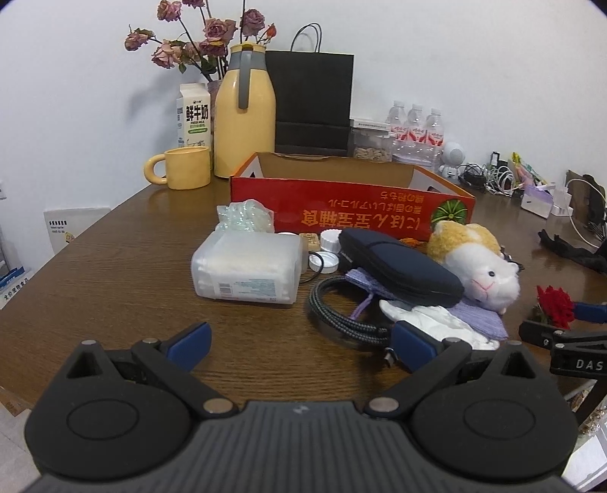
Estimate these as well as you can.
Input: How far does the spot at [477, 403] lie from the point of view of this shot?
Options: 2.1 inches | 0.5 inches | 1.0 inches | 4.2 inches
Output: 2.1 inches
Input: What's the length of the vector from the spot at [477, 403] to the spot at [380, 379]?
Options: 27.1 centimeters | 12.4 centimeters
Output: 12.4 centimeters
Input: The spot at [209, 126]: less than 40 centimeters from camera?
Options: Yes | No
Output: No
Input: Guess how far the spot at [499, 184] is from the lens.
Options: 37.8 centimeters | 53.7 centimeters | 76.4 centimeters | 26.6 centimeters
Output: 76.4 centimeters
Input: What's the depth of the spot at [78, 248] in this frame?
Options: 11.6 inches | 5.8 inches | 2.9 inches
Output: 11.6 inches
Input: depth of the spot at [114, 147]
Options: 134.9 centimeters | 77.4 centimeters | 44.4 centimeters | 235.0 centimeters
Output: 77.4 centimeters
